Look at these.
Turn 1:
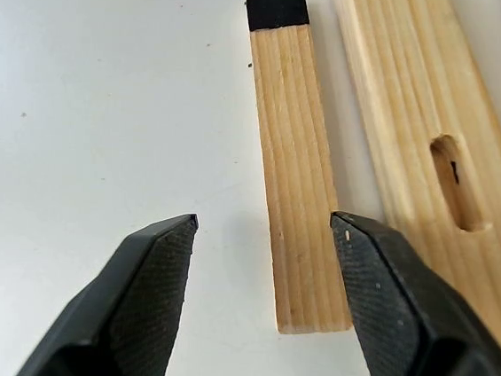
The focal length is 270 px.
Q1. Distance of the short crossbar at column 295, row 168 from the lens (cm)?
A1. 11.3

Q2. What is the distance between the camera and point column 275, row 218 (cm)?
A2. 10.8

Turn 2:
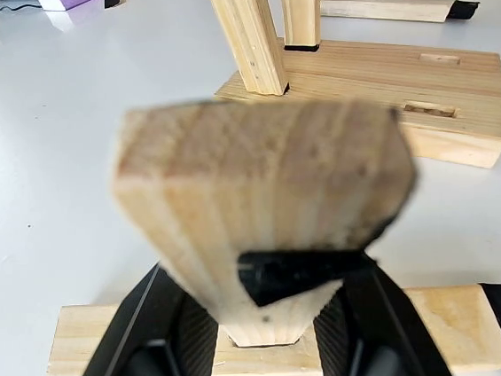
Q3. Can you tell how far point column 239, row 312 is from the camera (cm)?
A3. 6.3

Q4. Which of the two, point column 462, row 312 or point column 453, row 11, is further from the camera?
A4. point column 453, row 11

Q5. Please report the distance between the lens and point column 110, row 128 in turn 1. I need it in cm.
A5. 13.7

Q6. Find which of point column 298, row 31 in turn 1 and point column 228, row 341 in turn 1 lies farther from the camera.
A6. point column 298, row 31 in turn 1

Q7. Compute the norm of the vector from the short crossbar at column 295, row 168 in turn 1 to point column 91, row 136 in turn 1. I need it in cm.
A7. 10.3

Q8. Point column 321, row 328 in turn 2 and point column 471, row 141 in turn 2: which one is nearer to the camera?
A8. point column 321, row 328 in turn 2

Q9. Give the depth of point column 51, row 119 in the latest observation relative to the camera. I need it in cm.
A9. 29.7

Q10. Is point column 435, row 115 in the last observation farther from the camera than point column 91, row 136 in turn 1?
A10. Yep

